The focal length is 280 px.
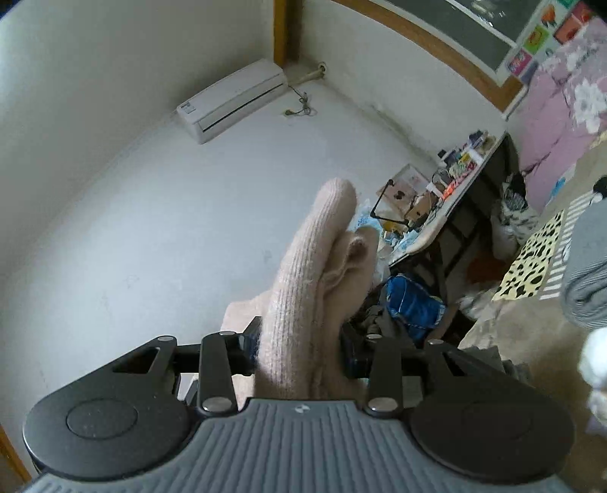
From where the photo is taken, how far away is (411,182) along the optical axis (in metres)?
1.641

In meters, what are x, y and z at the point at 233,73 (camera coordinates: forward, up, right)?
(1.710, 1.330, -0.486)

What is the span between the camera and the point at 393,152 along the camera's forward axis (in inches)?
69.71

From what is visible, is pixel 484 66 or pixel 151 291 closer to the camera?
pixel 484 66

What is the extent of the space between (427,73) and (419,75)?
6.9cm

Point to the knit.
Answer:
[314, 266]

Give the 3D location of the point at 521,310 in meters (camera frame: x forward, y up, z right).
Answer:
(0.435, -0.109, 0.446)

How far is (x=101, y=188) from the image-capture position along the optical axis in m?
1.605

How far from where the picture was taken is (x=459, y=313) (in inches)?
39.92

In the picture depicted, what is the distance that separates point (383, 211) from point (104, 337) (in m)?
1.813

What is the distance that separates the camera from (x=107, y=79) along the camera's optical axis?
3.749 feet

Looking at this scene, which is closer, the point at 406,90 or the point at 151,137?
the point at 406,90

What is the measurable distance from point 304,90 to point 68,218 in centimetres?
201.8

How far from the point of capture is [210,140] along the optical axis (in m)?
1.763

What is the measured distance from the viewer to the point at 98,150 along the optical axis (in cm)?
147.1

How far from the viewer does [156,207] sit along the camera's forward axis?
5.236 ft

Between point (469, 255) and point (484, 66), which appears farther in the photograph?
point (469, 255)

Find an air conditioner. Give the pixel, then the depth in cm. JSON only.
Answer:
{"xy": [231, 101], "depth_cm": 165.7}

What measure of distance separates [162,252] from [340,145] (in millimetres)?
1318

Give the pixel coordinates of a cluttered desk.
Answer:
[447,201]
